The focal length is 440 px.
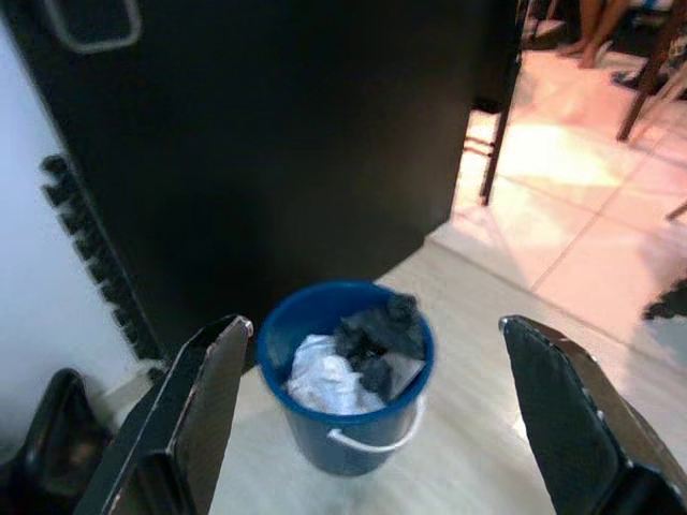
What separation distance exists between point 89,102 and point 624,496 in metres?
0.57

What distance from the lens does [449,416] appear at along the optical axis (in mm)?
925

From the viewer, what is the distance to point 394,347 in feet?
2.59

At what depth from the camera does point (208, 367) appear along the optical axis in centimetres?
8.2

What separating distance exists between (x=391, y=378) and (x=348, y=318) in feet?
0.45

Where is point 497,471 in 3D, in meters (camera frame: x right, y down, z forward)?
(0.291, 0.421, 0.846)

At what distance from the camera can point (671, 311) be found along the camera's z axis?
1.09m

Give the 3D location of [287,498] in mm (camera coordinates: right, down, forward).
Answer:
(-113, 451, 806)

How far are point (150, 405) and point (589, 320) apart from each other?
49.52 inches

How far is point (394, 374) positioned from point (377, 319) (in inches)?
4.29

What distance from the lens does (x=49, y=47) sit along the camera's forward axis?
43.4 cm

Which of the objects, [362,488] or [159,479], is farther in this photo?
[362,488]

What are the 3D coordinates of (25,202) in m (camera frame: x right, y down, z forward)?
(-0.447, -0.074, 0.600)

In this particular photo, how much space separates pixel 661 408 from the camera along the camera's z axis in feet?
3.11

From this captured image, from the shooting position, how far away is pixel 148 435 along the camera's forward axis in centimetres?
6.7

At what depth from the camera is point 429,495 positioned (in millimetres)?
814

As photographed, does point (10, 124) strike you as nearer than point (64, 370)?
Yes

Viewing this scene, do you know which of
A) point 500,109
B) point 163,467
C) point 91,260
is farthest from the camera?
point 500,109

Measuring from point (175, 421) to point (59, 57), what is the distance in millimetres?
515

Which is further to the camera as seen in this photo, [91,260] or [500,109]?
[500,109]

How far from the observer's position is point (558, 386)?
0.273 ft

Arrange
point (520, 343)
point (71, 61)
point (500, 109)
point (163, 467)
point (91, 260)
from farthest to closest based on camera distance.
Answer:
1. point (500, 109)
2. point (91, 260)
3. point (71, 61)
4. point (520, 343)
5. point (163, 467)
